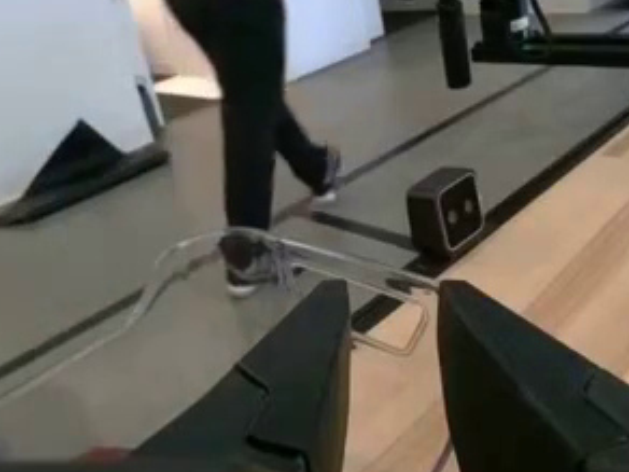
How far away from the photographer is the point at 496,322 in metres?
0.089

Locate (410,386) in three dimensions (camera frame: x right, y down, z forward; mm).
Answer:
(53, 82, 385)

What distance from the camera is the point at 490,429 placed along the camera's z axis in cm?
8.4

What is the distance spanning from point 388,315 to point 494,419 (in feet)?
1.239

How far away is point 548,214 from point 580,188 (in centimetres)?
5.0

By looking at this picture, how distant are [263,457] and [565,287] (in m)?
0.400

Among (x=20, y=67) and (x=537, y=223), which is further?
(x=20, y=67)

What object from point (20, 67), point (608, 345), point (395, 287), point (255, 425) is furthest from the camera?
point (20, 67)

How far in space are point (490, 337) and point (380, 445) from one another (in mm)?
278

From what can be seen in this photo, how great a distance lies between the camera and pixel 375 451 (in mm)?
346

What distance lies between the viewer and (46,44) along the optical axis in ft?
10.247

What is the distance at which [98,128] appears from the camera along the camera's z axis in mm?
3350

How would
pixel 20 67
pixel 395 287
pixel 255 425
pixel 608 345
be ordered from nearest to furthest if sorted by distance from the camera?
pixel 255 425, pixel 608 345, pixel 395 287, pixel 20 67

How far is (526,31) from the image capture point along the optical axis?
90.9 centimetres

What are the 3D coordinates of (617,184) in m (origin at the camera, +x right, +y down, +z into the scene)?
(0.241, -0.041, 0.546)

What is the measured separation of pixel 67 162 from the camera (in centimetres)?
328.4

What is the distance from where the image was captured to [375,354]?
1.386ft

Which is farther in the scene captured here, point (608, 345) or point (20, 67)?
point (20, 67)

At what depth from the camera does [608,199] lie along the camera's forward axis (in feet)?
1.721

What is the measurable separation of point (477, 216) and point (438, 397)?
0.611 feet

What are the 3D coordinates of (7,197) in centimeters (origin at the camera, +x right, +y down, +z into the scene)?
(-136.6, -17.6, 317.3)

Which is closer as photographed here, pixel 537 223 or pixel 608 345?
pixel 608 345
